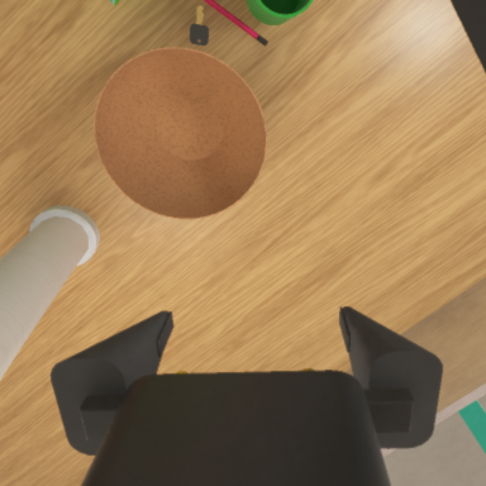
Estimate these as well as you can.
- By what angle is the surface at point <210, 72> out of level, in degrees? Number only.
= 60
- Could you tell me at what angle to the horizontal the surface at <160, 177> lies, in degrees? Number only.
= 56
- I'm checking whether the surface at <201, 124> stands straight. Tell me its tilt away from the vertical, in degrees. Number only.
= 90
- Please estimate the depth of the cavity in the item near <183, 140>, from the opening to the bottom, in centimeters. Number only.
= 9.8
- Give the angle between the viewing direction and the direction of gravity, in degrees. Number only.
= 25
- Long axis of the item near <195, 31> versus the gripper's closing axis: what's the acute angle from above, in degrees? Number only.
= 81
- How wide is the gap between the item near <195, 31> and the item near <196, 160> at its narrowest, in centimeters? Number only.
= 4.3
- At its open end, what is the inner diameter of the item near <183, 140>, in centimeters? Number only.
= 18.8
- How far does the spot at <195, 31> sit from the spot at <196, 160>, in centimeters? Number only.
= 16.0
